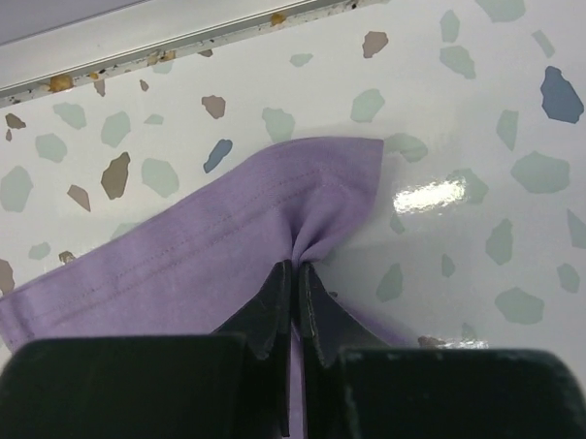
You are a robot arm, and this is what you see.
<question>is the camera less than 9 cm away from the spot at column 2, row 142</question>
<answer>No.</answer>
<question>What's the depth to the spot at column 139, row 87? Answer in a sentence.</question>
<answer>The camera's distance to the spot at column 139, row 87 comes out to 16.0 cm.</answer>
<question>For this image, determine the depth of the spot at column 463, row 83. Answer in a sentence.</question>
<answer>The picture puts the spot at column 463, row 83 at a depth of 14.1 cm.</answer>
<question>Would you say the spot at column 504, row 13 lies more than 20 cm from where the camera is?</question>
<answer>No.</answer>
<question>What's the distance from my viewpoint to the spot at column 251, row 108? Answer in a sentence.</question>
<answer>From the viewpoint of this photo, the spot at column 251, row 108 is 15.3 cm away.</answer>
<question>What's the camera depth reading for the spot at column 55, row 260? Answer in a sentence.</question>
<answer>The camera is separated from the spot at column 55, row 260 by 17.0 cm.</answer>
